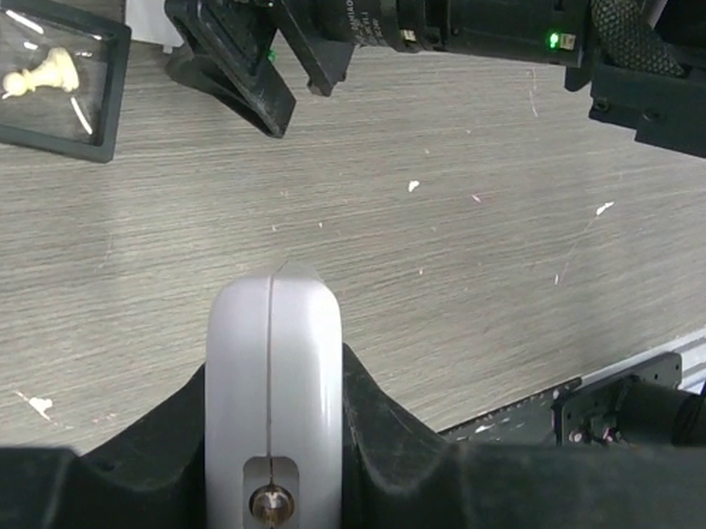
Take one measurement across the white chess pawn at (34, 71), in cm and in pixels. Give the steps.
True size ≈ 3.1 cm
Opposite edges: (8, 74), (75, 68)
Size in the image = √((75 − 8)² + (74 − 68)²) = 67 px
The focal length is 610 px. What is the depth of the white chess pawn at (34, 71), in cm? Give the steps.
Depth = focal length × true size / size in the image = 610 × 3.1 / 67 = 28.2 cm
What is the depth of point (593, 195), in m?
0.546
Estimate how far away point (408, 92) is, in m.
0.426
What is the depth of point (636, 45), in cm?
18.1
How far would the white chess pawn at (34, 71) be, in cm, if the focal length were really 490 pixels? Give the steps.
Depth = focal length × true size / size in the image = 490 × 3.1 / 67 = 22.7 cm
